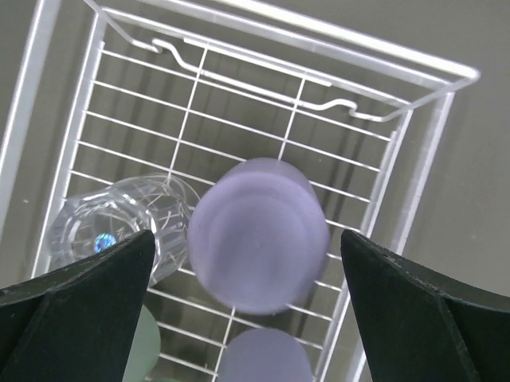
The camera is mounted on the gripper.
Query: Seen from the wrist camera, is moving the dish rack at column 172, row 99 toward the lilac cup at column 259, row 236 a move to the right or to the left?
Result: Right.
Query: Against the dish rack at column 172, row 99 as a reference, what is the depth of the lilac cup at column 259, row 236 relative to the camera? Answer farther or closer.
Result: Closer.
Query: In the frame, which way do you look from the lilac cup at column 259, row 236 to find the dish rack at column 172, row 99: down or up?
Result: Up.
